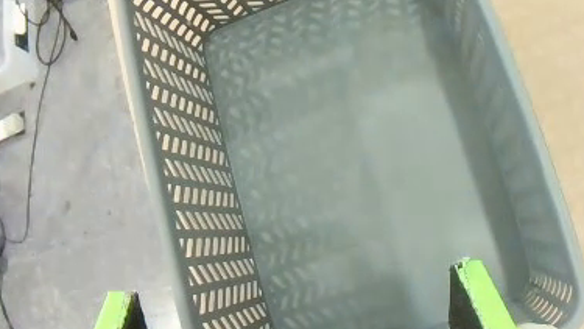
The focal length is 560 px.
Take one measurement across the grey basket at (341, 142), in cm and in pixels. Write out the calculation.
Actual span: about 22.0 cm
Edges: (160, 207), (519, 83)
Apparent span = sqrt((519 - 160)^2 + (207 - 83)^2) = 380 px
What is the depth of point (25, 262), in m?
1.518
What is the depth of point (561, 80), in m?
0.403
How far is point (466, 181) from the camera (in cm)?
40.4
